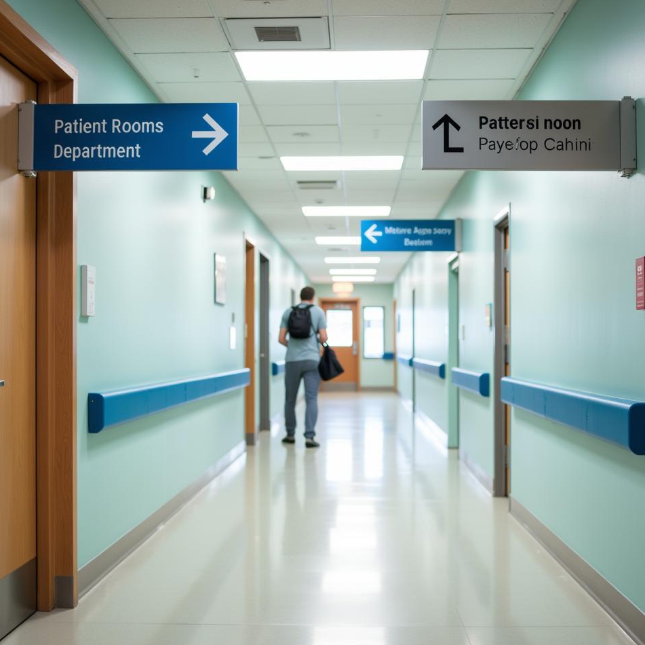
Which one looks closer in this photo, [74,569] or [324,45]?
[74,569]

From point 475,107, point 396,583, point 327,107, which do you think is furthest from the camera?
point 327,107

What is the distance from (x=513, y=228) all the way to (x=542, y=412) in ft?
5.08

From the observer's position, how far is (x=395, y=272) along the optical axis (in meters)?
16.1

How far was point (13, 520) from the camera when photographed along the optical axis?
2.89m

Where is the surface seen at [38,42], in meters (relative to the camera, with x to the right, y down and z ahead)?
(-1.15, -1.14, 2.83)

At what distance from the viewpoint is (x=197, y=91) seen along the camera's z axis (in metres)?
4.78

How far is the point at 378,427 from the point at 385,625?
725 centimetres

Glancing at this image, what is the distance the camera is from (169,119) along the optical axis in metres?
2.85

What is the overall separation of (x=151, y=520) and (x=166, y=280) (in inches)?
62.6

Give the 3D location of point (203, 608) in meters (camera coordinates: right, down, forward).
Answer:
(-0.53, 1.27, 3.07)

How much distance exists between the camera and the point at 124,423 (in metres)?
3.88

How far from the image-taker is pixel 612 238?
9.85ft

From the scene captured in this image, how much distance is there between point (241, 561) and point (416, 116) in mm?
3381

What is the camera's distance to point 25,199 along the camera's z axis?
2984 mm

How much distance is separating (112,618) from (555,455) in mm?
2422

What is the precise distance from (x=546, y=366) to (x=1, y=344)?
287 cm

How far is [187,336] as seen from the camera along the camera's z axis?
5346mm

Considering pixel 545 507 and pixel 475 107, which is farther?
pixel 545 507

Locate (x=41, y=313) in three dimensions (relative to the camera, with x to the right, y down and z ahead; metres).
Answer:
(-1.25, -0.04, 3.10)

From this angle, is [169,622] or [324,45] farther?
[324,45]

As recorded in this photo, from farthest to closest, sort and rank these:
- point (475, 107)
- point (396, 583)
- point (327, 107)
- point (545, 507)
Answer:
1. point (327, 107)
2. point (545, 507)
3. point (396, 583)
4. point (475, 107)

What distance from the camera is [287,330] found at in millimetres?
8020
